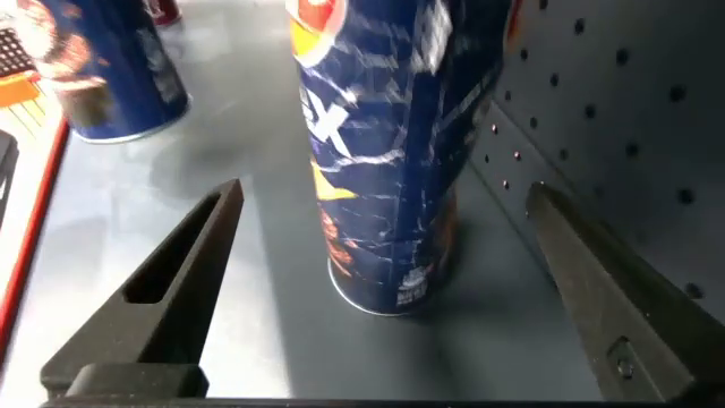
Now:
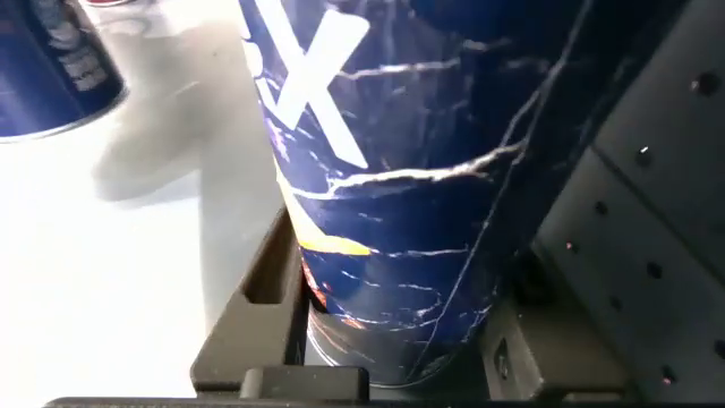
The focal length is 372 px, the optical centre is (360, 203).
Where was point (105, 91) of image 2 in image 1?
[178, 102]
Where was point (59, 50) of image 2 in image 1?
[154, 72]
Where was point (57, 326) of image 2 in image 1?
hidden
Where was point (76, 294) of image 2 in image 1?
hidden
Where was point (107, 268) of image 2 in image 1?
hidden
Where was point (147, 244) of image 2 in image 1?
hidden
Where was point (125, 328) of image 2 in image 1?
hidden
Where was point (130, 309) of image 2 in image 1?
hidden
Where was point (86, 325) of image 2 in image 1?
hidden
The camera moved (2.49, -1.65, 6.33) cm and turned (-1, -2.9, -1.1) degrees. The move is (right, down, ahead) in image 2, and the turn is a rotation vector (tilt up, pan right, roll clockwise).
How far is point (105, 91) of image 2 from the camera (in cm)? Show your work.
In image 1: (178, 102)
Lens distortion: small
Without the rotation = (178, 102) rotated by (1, 2.9, 1.1) degrees = (202, 94)
Parallax in x = 202 - 105 = 97 px
Pixels from centre = 202 - 360 = -158 px
Depth = (focal length * move right - pixels from centre * move ahead) / parallax = (372 * 2.49 - (-158) * 6.33) / 97 = (926.28 - (-1000.14)) / 97 = 1926.42 / 97 = 19.9 cm
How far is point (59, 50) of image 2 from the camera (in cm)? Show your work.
In image 1: (154, 72)
Lens distortion: small
Without the rotation = (154, 72) rotated by (1, 2.9, 1.1) degrees = (179, 64)
Parallax in x = 179 - 59 = 120 px
Pixels from centre = 179 - 360 = -181 px
Depth = (focal length * move right - pixels from centre * move ahead) / parallax = (372 * 2.49 - (-181) * 6.33) / 120 = (926.28 - (-1145.73)) / 120 = 2072.01 / 120 = 17.3 cm
